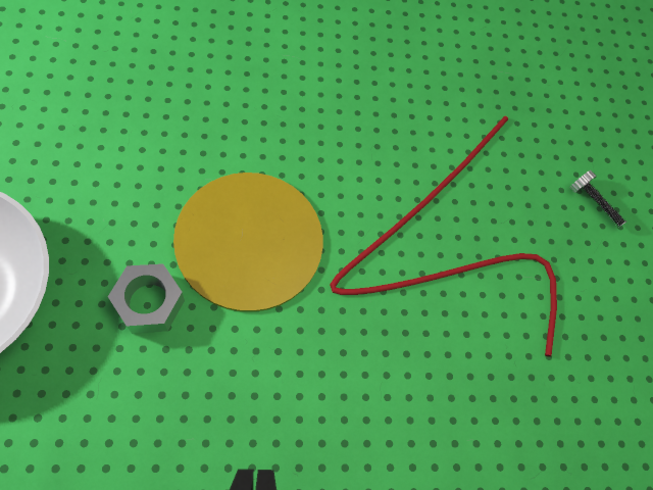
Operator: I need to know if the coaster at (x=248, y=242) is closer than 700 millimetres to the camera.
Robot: Yes
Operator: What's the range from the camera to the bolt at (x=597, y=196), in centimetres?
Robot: 46.4 centimetres
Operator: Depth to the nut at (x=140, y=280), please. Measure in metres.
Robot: 0.396 metres
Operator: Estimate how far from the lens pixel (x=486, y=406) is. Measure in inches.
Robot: 16.1 inches
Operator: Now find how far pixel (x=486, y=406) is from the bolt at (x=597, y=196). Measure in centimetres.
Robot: 18.0 centimetres
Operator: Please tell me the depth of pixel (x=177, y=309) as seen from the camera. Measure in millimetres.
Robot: 398 millimetres
